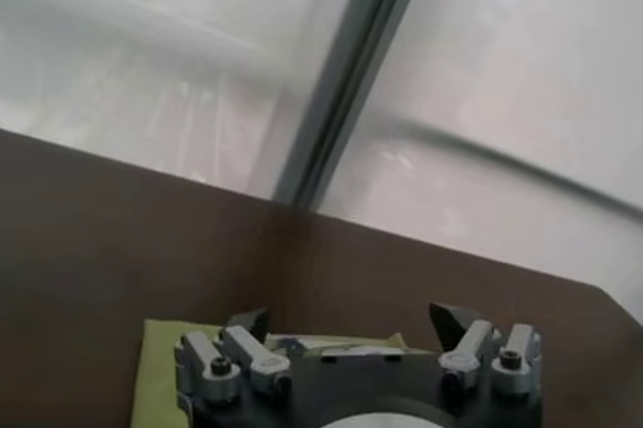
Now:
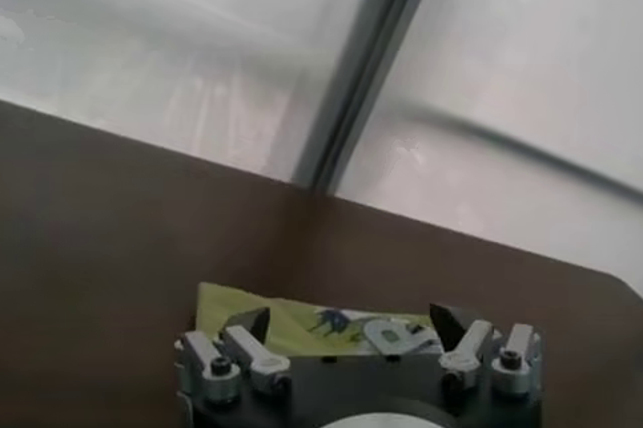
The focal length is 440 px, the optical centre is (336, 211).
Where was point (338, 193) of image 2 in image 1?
[321, 210]
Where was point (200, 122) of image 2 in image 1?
[179, 137]
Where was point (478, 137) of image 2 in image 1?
[462, 150]
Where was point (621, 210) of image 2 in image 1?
[603, 221]
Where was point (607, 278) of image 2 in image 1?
[591, 290]
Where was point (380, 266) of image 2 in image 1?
[364, 287]
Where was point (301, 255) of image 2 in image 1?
[283, 279]
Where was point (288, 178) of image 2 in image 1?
[269, 196]
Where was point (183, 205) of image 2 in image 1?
[159, 228]
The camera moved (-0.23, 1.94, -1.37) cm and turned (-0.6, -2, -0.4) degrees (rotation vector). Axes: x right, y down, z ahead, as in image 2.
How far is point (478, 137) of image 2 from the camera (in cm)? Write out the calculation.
In image 1: (462, 150)
Lens distortion: small
Without the rotation = (462, 150) rotated by (0.6, 2, 0.4) degrees = (479, 146)
Disparity in y = 146 − 137 = 9 px, too small to triangulate
Estimated depth ≈ 87.3 cm
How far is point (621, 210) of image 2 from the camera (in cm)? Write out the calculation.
In image 1: (603, 221)
Lens distortion: small
Without the rotation = (603, 221) rotated by (0.6, 2, 0.4) degrees = (624, 219)
Disparity in y = 219 − 210 = 9 px, too small to triangulate
Estimated depth ≈ 98.5 cm
